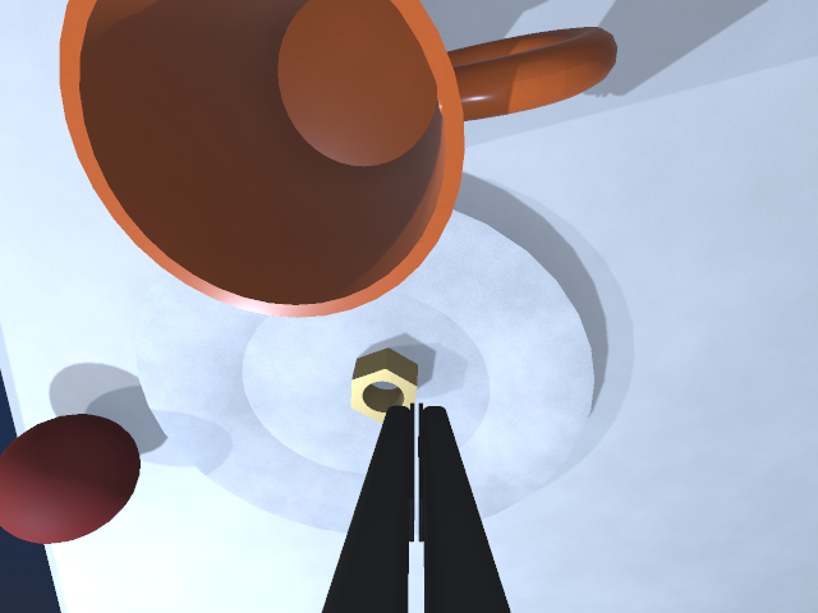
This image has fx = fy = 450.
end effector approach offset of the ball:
5.7 cm
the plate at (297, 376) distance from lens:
24.0 cm
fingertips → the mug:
11.7 cm
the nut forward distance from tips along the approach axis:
8.2 cm
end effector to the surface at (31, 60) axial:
10.8 cm
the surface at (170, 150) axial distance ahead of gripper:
1.8 cm
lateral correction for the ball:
Left
